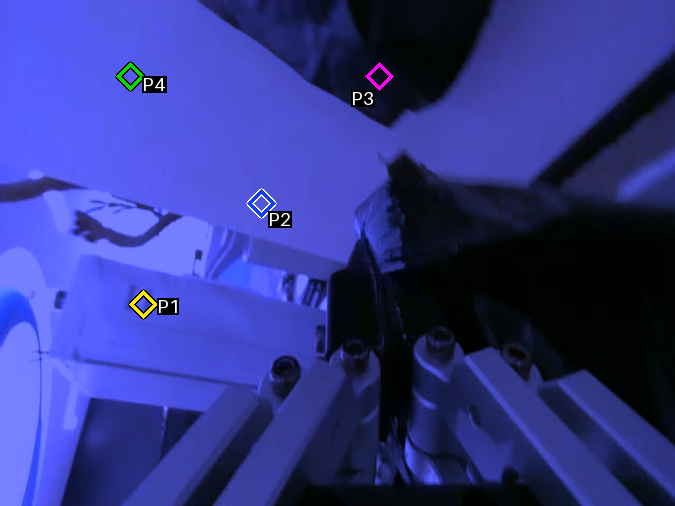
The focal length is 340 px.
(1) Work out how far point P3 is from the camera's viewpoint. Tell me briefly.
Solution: Roughly 39.0 cm from the viewpoint.
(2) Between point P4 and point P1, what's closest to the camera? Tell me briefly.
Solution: Point P4 sits closer.
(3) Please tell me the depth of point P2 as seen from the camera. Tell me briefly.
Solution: Roughly 72.4 cm from the viewpoint.
